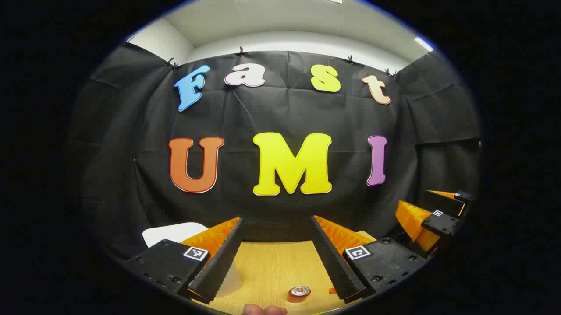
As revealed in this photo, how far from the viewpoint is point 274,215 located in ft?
1.896

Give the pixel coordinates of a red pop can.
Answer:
(299, 292)

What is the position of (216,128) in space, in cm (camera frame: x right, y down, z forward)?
(-29.8, -17.6, 59.0)

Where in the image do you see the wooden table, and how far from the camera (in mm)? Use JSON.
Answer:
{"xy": [272, 267], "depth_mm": 424}

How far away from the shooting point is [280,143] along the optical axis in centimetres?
58.9

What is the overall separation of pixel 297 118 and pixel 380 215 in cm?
77.0

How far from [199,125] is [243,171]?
1.144 ft

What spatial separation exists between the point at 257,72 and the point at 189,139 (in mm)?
547

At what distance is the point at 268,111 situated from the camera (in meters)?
0.609

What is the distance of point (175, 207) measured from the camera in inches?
21.28

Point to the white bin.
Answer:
[174,232]

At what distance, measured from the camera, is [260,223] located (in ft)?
1.884

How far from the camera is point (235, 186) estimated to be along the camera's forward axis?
1.877 feet

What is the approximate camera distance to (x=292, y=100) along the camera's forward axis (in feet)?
2.038

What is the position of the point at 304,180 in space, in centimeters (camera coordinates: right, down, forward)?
(10.6, 9.4, 58.6)

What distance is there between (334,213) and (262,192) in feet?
1.166

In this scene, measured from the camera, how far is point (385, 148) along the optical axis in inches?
24.07
